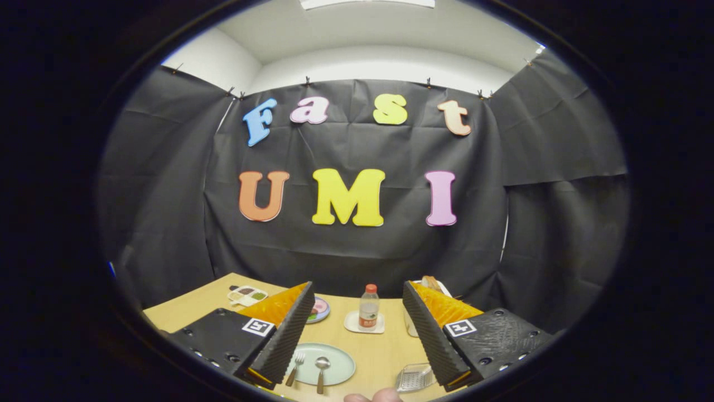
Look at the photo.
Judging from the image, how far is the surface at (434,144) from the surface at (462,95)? 53.7 centimeters.
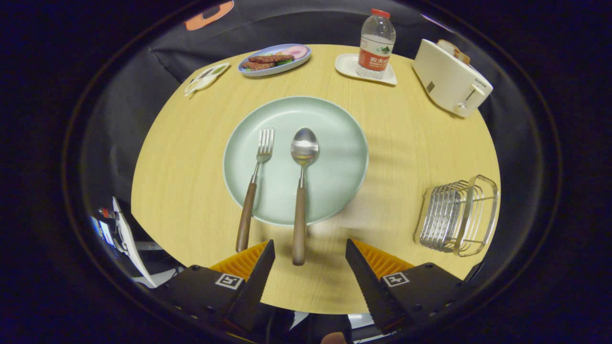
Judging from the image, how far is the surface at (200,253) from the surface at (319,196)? 25.8 centimeters.
